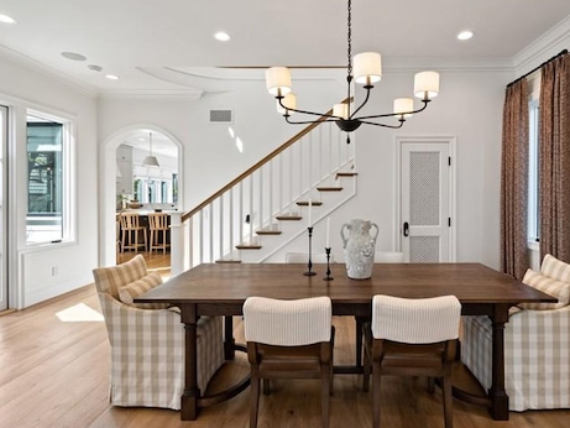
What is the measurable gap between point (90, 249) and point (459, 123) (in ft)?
18.1

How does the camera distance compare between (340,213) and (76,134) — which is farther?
(76,134)

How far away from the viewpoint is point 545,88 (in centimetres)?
323

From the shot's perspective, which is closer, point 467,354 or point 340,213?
point 467,354

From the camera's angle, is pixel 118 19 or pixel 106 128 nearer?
pixel 118 19

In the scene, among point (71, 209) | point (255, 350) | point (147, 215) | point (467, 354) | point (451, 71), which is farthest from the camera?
point (147, 215)

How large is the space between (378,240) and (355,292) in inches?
90.3

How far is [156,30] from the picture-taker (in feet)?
11.9

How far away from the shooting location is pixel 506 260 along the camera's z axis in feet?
13.0

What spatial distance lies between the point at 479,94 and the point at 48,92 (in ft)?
17.8

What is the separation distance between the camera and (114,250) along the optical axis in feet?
20.3

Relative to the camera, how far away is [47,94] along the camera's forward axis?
16.4 feet

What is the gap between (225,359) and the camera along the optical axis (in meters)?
3.12

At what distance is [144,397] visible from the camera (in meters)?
2.47

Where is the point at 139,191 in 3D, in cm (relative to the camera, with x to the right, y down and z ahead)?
(-436, -72, 1166)

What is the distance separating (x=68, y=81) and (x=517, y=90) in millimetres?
5734

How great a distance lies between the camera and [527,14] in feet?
9.58

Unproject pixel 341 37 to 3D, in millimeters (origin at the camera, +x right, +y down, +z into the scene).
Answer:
(587, -1787, 3552)

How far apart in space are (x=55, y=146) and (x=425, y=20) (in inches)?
196

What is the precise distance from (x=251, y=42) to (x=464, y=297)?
3.22 meters

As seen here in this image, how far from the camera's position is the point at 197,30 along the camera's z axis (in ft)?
11.8

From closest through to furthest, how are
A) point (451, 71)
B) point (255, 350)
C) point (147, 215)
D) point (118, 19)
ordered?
point (255, 350), point (118, 19), point (451, 71), point (147, 215)

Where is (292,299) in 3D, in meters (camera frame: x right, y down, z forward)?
(0.05, 0.49, 2.10)
